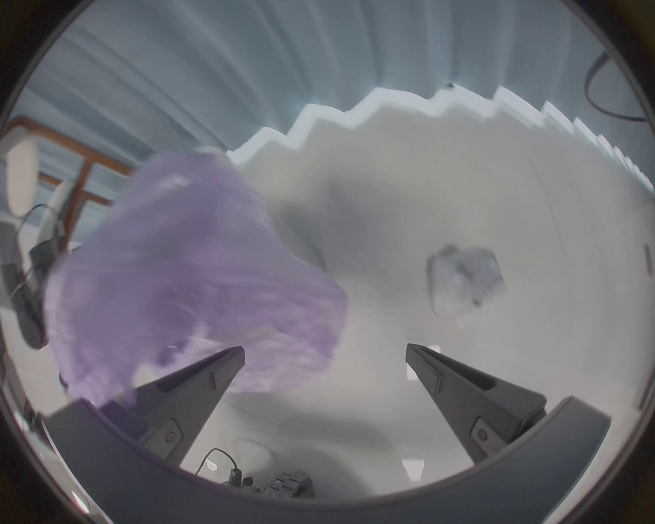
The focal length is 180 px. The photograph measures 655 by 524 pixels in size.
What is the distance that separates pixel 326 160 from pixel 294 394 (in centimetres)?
51.5

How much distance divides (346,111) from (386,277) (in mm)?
423

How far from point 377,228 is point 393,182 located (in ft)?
0.35

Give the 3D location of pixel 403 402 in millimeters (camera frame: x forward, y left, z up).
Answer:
(235, -129, -235)

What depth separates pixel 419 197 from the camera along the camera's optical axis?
298 mm

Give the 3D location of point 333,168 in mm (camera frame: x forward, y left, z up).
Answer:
(370, -13, 215)

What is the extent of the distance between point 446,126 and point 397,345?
496 millimetres

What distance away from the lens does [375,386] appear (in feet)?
0.84

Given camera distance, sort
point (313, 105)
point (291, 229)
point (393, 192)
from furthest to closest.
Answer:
1. point (313, 105)
2. point (291, 229)
3. point (393, 192)

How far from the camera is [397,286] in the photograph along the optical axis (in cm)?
28.2

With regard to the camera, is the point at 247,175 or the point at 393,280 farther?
the point at 247,175

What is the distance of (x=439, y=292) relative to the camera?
23.3 centimetres

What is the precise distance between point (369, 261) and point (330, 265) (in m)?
0.07

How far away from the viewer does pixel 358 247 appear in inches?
12.48

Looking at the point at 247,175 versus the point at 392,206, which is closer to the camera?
the point at 392,206

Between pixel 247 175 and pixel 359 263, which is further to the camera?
pixel 247 175

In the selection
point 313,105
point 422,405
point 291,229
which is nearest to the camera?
point 422,405

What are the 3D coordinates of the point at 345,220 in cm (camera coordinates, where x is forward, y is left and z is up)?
(33.5, -3.6, 8.3)

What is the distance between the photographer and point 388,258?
0.971ft

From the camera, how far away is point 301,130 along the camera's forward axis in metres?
0.43

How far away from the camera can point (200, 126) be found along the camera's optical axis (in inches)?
13.83

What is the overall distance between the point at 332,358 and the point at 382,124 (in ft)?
1.75

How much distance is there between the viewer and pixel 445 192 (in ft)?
0.93
